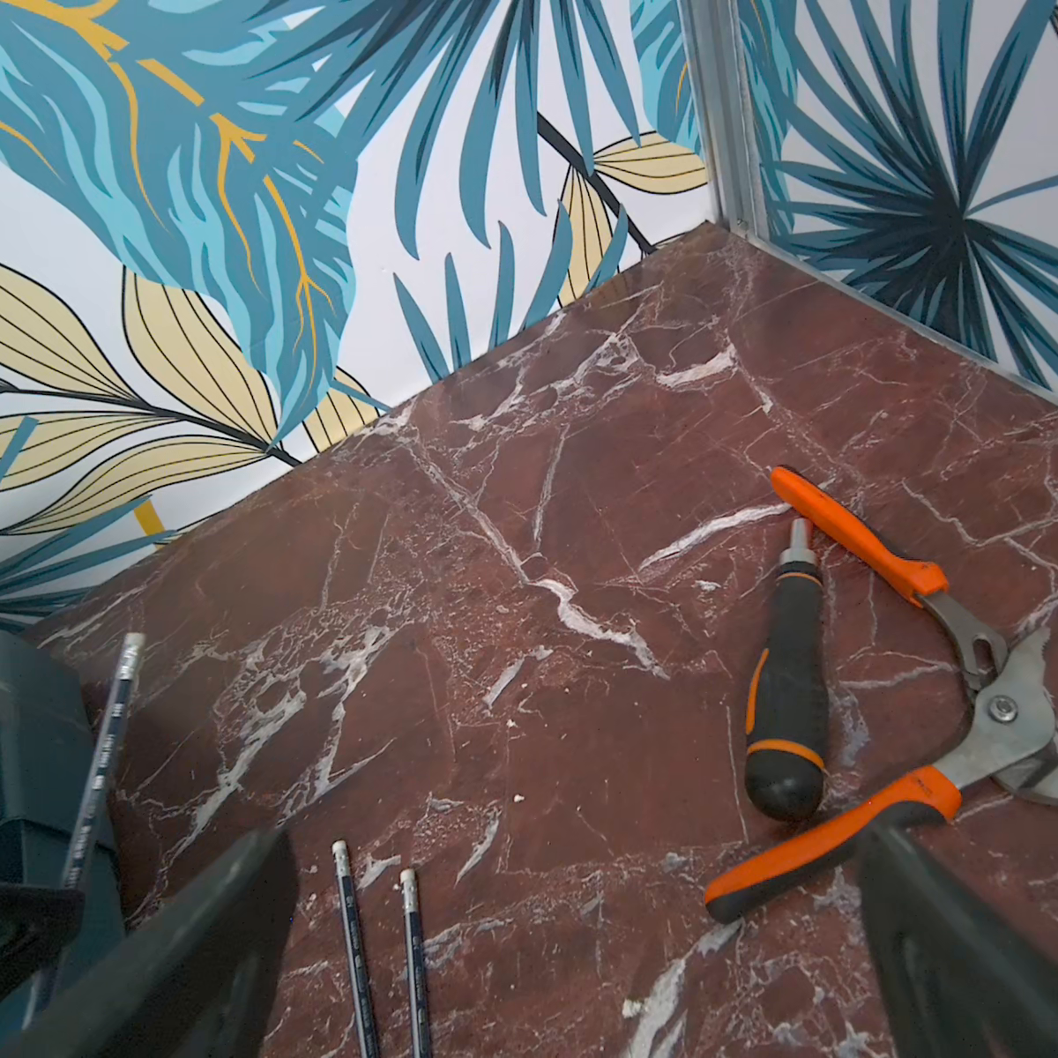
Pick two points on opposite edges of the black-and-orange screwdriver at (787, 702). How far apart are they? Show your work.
Real span ≈ 15.1 cm
Edges: (784, 821), (792, 525)
Span in pixels = √((792 − 784)² + (821 − 525)²) = 296 px
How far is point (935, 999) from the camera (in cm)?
8.0
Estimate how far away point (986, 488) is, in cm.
33.0
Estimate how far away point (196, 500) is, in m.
0.618
